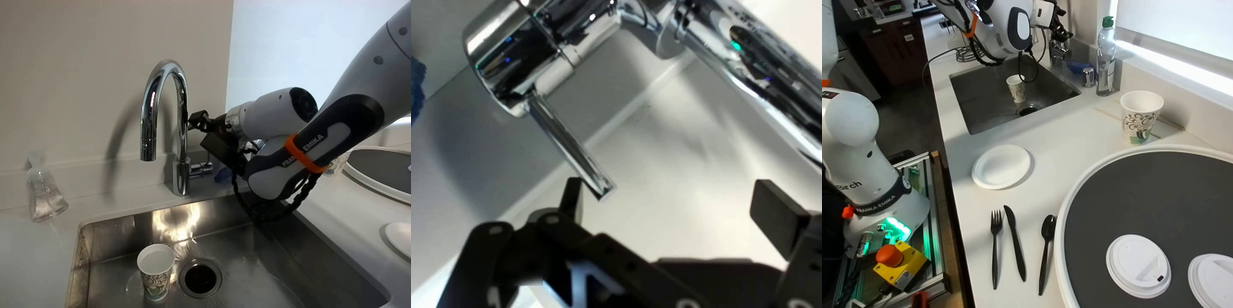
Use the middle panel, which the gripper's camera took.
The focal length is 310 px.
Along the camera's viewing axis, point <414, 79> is 155 millimetres out.
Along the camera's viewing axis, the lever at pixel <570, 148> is 143 millimetres out.
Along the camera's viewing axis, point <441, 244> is 197 millimetres out.
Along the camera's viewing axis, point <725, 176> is 228 millimetres out.
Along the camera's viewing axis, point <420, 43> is 183 millimetres out.
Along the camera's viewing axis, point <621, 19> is 153 millimetres out.
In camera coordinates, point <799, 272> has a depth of 82 millimetres.
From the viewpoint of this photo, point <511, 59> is 142 millimetres away.
